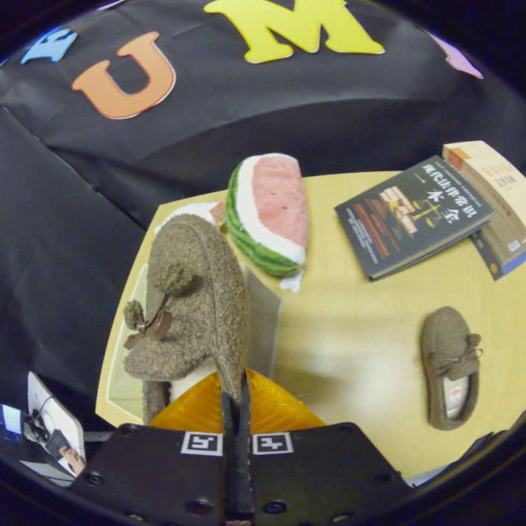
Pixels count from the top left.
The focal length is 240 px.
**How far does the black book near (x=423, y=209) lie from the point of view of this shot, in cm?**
29.9 cm

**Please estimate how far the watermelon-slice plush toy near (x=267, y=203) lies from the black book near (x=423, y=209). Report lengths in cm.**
27.5 cm

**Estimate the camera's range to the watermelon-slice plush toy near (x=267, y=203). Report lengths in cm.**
37.6 cm

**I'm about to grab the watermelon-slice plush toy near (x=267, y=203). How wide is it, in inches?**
5.6 in

